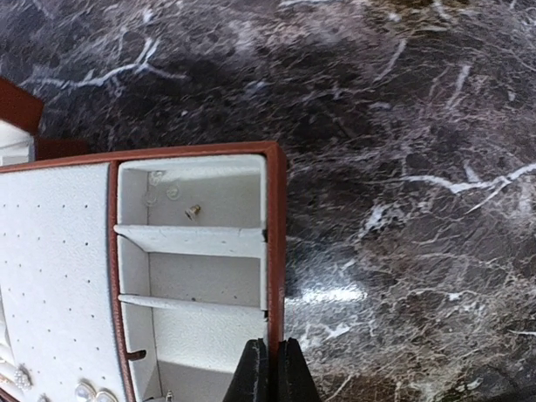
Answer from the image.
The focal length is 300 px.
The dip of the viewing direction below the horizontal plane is 79 degrees.
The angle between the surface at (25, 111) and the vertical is 1 degree.
